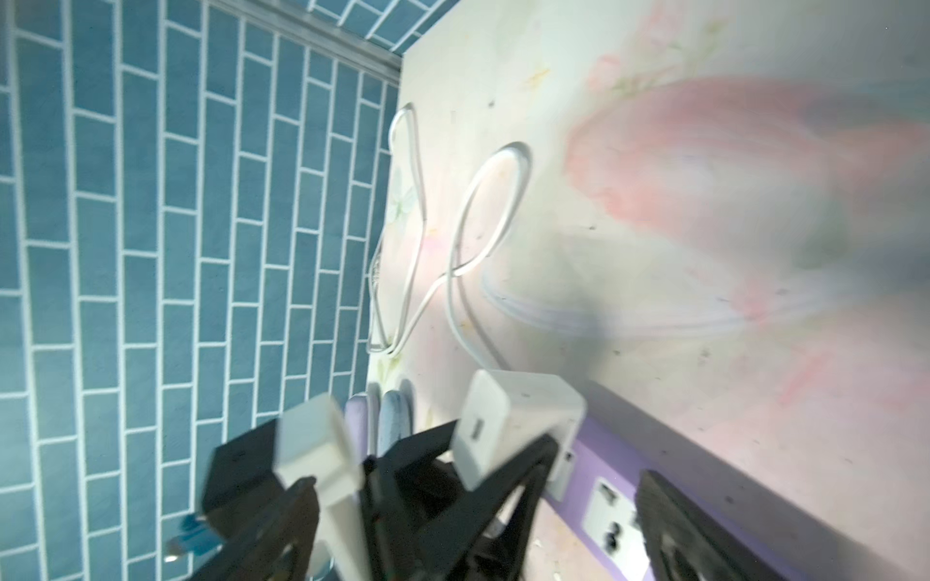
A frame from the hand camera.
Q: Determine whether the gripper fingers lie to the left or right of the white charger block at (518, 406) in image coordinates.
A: Left
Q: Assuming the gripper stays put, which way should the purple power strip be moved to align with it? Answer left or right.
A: Left
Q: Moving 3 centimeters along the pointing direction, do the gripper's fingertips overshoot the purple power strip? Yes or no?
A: No
